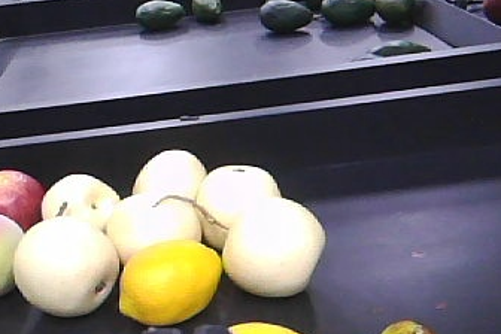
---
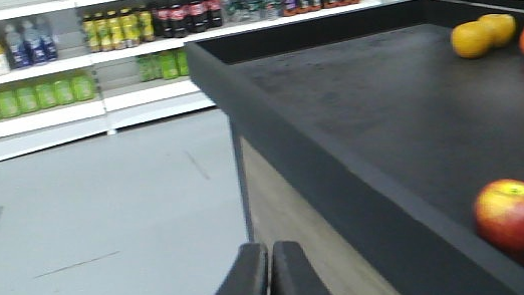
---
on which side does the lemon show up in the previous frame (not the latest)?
left
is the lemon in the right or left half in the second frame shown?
right
